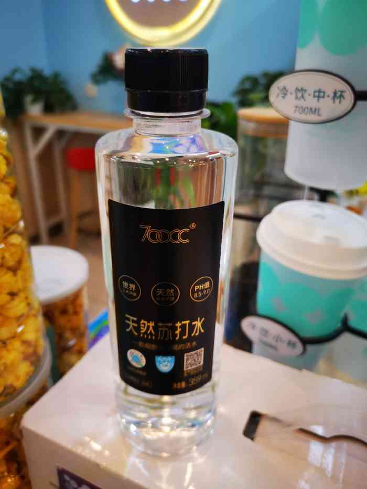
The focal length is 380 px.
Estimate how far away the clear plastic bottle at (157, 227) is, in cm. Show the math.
Endpoints: (164, 48), (164, 455)
True span ≈ 19.2 cm
Span in the image = 455 - 48 = 407 px
Distance = focal length × true span / span in the image = 380 × 19.2 / 407 = 17.9 cm
